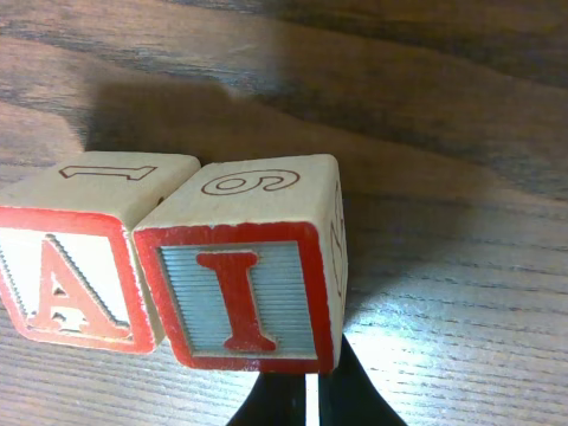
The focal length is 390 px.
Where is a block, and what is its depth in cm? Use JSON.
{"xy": [241, 241], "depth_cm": 5.6}
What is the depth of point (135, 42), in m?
0.076
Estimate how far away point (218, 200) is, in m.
0.063
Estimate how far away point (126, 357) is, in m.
0.118
